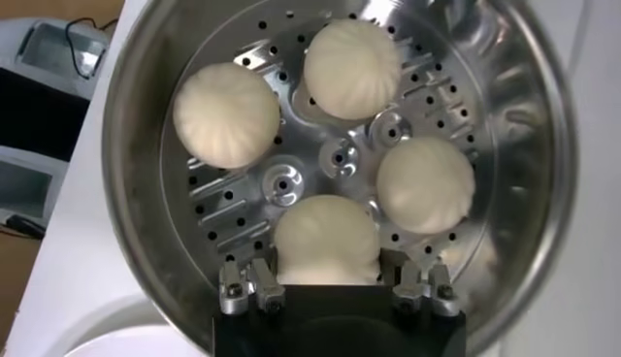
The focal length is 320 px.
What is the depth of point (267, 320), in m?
0.139
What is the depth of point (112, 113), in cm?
18.5
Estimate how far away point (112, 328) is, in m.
0.378
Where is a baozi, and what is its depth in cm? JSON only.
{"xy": [325, 231], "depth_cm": 22.0}
